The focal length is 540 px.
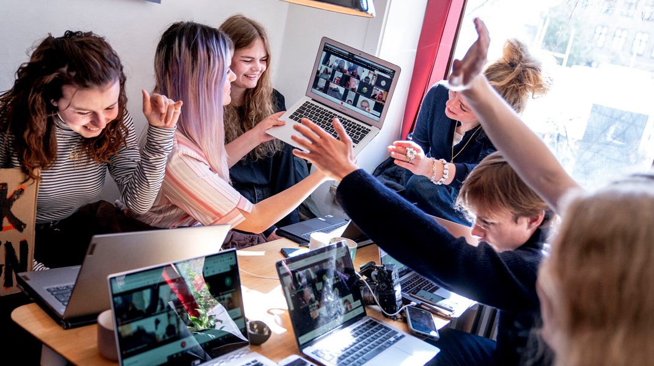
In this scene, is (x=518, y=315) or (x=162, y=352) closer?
(x=162, y=352)

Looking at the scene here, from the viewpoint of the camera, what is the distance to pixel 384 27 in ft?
10.5

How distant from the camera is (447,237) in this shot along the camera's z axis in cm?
125

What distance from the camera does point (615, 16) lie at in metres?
2.95

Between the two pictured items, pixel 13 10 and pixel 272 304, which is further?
pixel 13 10

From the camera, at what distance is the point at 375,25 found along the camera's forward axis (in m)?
3.23

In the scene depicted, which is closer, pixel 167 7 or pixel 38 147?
pixel 38 147

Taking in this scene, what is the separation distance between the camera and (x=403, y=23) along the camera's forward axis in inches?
131

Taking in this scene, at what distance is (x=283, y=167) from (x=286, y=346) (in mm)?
1640

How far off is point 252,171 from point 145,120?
655 mm

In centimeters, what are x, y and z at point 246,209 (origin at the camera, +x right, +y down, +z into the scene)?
(-28, 9, 190)

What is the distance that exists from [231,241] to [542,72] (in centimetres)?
157

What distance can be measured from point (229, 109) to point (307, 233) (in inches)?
34.5

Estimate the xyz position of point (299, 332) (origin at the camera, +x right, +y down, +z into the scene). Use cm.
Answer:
(-7, 38, 136)

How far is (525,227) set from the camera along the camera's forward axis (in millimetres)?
1520

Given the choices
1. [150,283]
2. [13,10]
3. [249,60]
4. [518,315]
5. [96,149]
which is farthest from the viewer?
[249,60]

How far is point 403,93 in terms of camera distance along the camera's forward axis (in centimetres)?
355

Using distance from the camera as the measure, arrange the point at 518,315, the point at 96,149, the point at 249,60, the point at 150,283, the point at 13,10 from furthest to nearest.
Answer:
the point at 249,60 > the point at 13,10 > the point at 96,149 > the point at 518,315 > the point at 150,283

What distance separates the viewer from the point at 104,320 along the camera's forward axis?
46.0 inches

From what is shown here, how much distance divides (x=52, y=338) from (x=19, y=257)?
374 mm

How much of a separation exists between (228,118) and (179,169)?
2.86ft

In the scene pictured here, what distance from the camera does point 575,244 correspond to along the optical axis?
696 millimetres

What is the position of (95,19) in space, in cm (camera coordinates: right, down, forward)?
(-107, -76, 247)
